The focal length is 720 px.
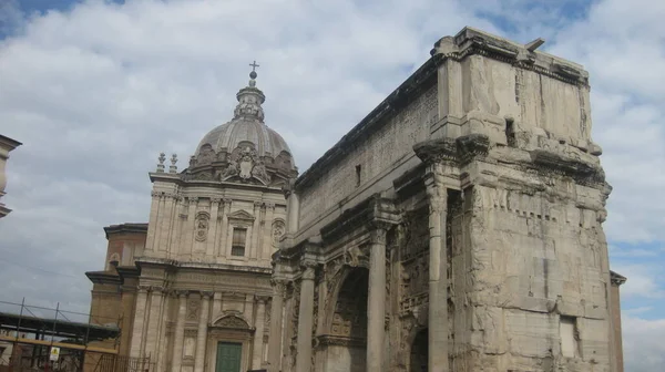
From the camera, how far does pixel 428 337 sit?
16.8 metres

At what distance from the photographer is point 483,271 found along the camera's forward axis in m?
16.0

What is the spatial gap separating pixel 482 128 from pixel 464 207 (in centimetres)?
196

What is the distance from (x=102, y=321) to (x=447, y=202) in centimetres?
3268

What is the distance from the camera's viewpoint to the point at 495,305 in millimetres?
15828

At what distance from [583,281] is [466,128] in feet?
14.9

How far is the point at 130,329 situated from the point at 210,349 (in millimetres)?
4928

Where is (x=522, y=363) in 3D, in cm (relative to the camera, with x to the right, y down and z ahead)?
(414, 387, 1575)

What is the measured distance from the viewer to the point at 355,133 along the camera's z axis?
76.8 ft

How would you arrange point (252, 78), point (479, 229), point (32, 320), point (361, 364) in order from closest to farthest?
point (479, 229)
point (361, 364)
point (32, 320)
point (252, 78)

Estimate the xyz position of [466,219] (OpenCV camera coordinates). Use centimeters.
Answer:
(307, 78, 1666)

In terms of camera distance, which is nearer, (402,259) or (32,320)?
(402,259)

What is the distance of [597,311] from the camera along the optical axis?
17.1 meters

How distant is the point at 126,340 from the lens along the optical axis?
131ft

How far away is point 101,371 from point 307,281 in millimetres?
17453

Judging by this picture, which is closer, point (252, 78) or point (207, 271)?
point (207, 271)

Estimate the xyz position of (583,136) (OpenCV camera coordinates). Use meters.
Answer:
(6.52, -1.28, 18.80)

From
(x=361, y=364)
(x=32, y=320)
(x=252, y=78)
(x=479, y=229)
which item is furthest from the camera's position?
(x=252, y=78)

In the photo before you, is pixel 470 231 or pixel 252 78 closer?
pixel 470 231

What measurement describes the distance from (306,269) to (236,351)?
14.9m

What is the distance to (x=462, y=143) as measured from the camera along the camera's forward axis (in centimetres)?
1683

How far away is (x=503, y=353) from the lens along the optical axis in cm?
1558

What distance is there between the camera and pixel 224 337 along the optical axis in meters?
37.4
